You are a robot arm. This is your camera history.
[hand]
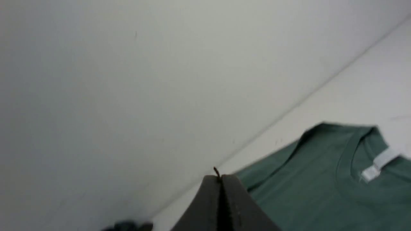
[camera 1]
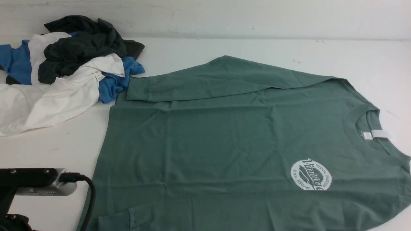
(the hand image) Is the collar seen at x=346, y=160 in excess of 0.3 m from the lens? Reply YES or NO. YES
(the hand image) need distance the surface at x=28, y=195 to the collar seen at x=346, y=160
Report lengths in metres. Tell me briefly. About 0.895 m.
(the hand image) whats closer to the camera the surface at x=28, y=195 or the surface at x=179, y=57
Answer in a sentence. The surface at x=179, y=57 is the nearer one.
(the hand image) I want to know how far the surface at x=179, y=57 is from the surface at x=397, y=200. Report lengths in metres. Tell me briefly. Around 0.580 m, point to point.
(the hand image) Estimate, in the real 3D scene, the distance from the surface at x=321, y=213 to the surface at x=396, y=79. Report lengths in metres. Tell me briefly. Looks like 0.307 m.
